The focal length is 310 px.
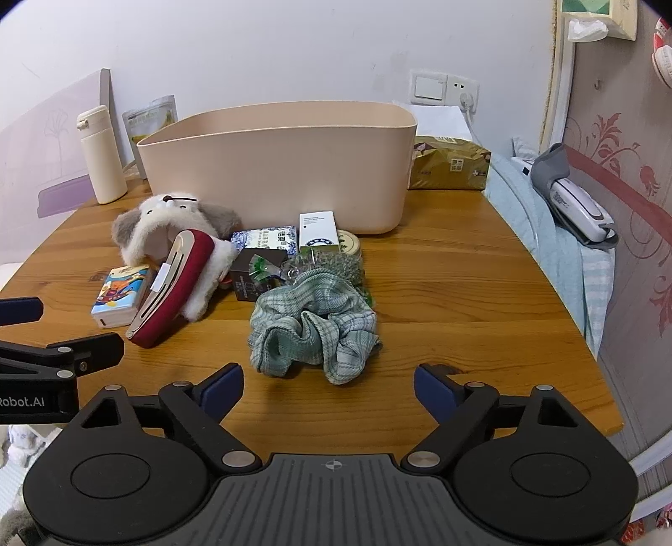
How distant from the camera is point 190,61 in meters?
0.55

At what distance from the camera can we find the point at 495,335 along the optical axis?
219 mm

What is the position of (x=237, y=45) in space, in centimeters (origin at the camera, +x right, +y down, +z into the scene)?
(-22.5, -58.4, 53.3)

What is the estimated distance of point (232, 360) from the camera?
206 millimetres

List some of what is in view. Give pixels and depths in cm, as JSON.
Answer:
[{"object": "bed", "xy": [545, 234], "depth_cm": 42.5}]

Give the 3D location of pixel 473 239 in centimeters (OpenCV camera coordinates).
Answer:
(15.6, -6.2, 32.3)

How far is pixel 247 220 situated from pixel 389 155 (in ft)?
0.49

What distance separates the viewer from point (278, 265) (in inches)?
9.22

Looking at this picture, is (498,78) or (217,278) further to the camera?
(498,78)

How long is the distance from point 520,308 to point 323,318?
0.18 m

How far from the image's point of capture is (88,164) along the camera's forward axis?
15.25 inches

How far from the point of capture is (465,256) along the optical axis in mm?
298

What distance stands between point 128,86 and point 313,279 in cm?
84.4

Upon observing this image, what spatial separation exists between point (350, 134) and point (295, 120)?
0.21 meters

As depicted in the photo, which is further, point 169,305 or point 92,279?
point 92,279

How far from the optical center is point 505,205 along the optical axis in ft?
1.38

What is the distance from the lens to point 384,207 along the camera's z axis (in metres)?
0.29

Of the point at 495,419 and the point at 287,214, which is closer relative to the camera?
the point at 495,419
